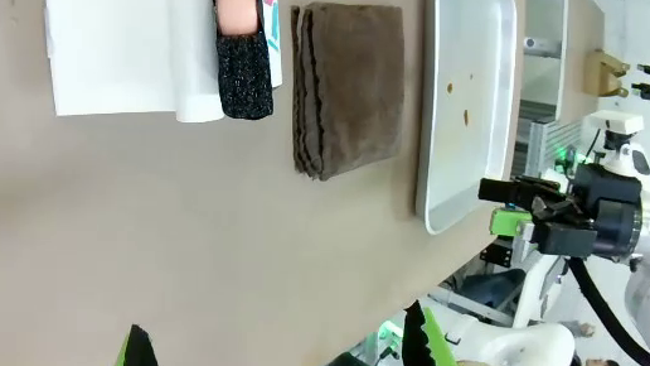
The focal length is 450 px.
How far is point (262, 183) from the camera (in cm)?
40.5
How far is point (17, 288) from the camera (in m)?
0.28
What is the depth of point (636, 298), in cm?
37.2
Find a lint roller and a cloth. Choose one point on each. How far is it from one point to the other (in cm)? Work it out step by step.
Lint roller: pixel (236, 14), depth: about 16.0 cm
Cloth: pixel (349, 88), depth: about 43.8 cm
Gap in the image plane: about 10.6 cm
Depth gap = 43.8 - 16.0 = 27.8 cm
Straight-line distance = sqrt(gap in the image plane^2 + depth gap^2) = sqrt(10.6^2 + 27.8^2) = 29.8 cm
